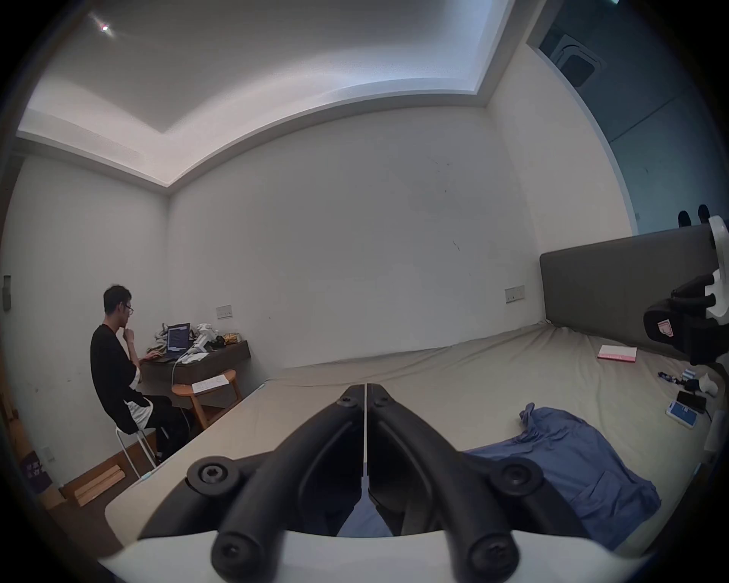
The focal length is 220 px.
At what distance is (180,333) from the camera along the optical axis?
1191 mm

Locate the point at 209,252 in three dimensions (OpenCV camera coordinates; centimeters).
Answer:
(-131.2, -33.8, 150.1)

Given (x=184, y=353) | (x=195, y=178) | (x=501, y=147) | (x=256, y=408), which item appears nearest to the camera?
(x=256, y=408)

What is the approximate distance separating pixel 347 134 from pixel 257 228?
99.7 cm

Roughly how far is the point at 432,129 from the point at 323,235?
118.6 centimetres

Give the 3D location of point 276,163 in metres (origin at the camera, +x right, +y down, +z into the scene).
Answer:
(-0.696, -1.027, 1.418)

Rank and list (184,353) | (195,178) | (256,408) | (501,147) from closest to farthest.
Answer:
(256,408) < (184,353) < (501,147) < (195,178)

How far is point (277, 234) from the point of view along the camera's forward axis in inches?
56.57

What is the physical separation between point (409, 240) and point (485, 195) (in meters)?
0.679

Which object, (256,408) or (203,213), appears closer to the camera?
(256,408)

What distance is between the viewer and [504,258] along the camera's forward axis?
1.286 m

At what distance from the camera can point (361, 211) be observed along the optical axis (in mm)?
1374

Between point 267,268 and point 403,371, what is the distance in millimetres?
1154

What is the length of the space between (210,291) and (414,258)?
1646 mm

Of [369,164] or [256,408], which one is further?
[369,164]

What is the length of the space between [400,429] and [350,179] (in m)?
1.553

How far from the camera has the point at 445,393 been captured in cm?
78.2

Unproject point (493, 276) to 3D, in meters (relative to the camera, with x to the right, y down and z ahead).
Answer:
(0.880, -0.111, 1.300)

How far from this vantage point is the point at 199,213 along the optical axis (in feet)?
4.921

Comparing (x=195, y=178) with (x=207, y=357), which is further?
(x=195, y=178)

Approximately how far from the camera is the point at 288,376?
1.290m

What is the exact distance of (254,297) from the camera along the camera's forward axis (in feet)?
4.840

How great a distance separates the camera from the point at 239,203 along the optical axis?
145.9cm
